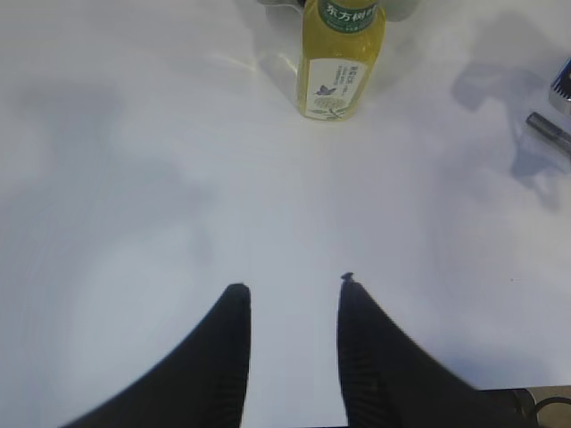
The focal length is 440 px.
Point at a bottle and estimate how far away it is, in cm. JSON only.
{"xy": [343, 30], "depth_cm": 30.5}
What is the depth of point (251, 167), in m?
0.439
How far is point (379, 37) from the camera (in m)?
0.321
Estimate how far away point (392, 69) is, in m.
0.461
